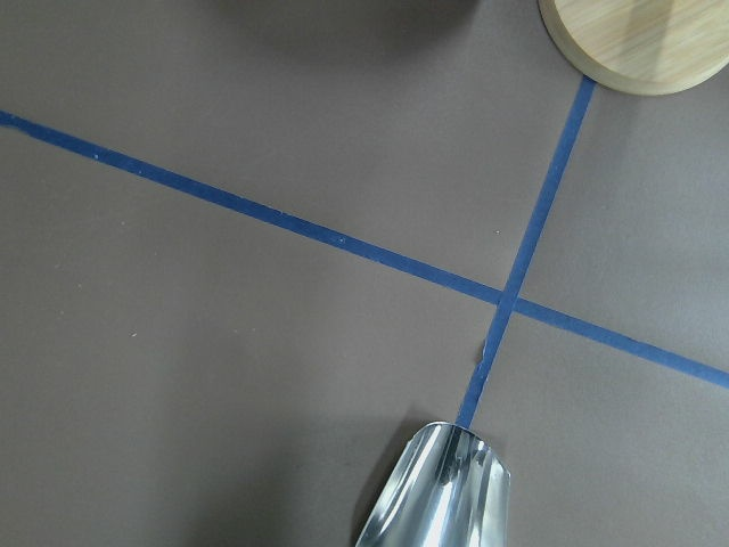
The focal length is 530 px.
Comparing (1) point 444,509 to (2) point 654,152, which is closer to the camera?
(1) point 444,509

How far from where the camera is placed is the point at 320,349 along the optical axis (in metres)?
0.349

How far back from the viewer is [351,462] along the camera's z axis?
13.76 inches

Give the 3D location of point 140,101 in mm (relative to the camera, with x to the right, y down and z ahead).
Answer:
(-148, -111, 345)

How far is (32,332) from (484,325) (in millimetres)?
298

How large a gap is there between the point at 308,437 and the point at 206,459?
0.224 ft

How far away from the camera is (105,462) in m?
0.346

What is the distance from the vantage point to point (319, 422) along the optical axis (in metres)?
0.349

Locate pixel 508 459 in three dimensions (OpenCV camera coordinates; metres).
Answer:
(0.096, 0.126, 0.353)

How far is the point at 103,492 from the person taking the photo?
1.135 ft

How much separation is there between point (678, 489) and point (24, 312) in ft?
1.480

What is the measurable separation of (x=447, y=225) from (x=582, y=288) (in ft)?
0.329

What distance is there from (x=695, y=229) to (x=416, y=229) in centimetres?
18.8

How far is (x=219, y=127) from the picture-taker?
0.346m

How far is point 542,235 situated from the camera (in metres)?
0.351

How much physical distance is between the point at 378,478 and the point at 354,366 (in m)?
0.076

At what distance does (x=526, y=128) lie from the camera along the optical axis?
0.350 meters

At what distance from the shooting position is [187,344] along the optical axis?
0.347 m

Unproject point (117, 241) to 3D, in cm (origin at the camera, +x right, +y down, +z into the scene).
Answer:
(-16.3, -2.0, 34.6)
